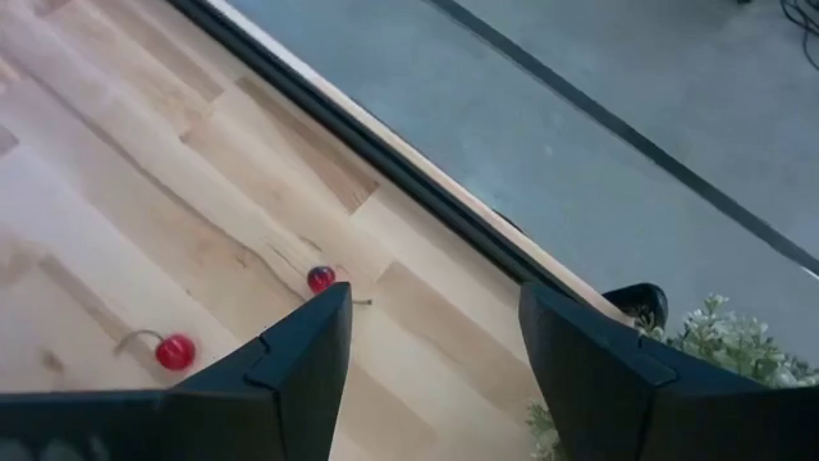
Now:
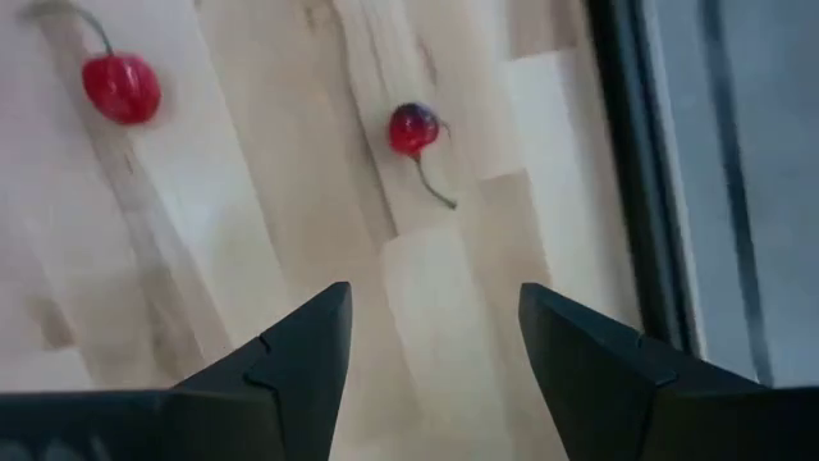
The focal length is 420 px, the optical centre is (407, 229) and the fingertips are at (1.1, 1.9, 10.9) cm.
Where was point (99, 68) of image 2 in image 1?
[161, 349]
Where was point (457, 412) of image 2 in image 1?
[458, 432]
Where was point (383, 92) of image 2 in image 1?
[296, 270]
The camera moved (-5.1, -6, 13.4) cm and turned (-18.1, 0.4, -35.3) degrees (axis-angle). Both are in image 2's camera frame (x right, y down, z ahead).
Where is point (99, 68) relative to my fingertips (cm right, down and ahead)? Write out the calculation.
In image 1: (161, 349)
Lens distortion: small
Without the rotation = (161, 349) rotated by (18.1, -0.4, 35.3) degrees = (168, 55)
Parallax in x = 168 - 99 = 69 px
Pixels from centre = 168 - 407 = -239 px
Depth = (focal length * move right - pixels from centre * move ahead) / parallax = (420 * (-5.1) - (-239) * 13.4) / 69 = (-2142 - (-3202.6)) / 69 = 1060.6 / 69 = 15.4 cm
Right of the camera: about -11.5 cm
Down from the camera: about -6.0 cm
Offset = (right, down, depth) - fingertips = (-11.5, -6.0, 15.4) - (1.1, 1.9, 10.9) = (-12.6, -7.9, 4.5) cm
Between the fingers? no
